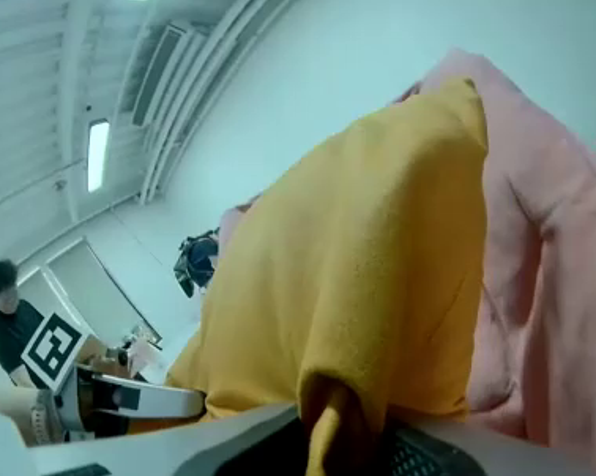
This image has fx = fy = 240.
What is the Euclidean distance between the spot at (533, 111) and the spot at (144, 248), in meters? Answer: Around 4.716 m
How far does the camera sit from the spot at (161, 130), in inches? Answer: Around 111.8 in
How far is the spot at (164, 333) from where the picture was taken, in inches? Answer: Around 141.0 in
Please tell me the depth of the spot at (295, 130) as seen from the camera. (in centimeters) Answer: Around 244.8 cm
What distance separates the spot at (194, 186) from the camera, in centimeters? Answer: Around 375.0 cm
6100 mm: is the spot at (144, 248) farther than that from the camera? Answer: No
